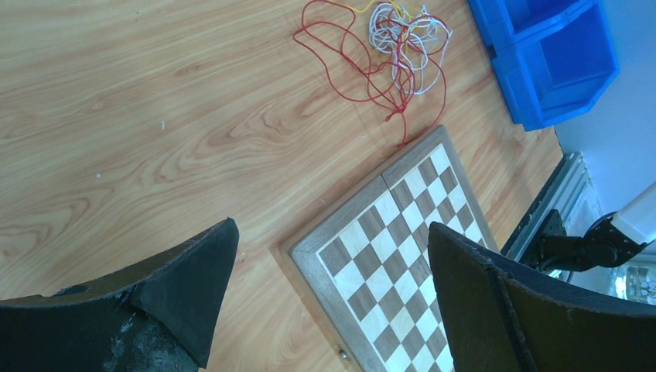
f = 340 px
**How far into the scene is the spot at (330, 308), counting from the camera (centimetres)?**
33.9 centimeters

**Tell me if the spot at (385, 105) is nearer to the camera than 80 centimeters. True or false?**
True

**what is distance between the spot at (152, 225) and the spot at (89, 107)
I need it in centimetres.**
10.4 centimeters

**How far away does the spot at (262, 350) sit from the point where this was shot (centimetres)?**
32.1 centimeters

